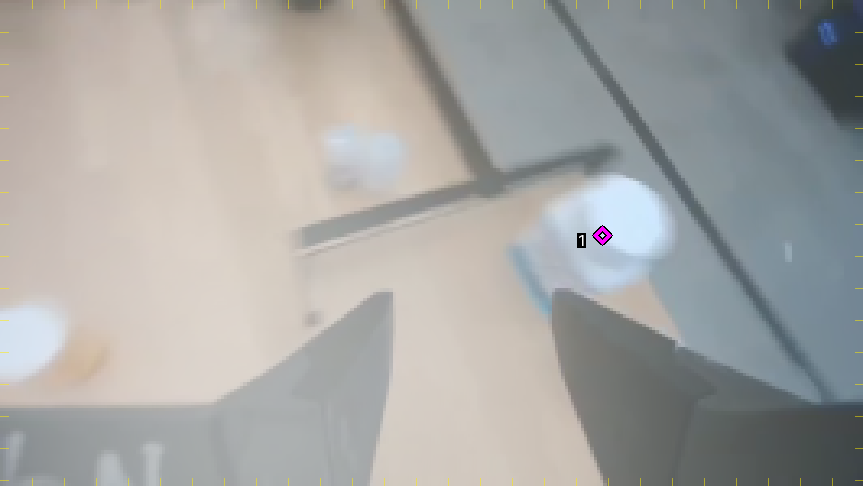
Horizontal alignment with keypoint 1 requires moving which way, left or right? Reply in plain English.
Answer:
Looks like right.
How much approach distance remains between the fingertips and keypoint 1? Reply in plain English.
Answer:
About 75 millimetres.
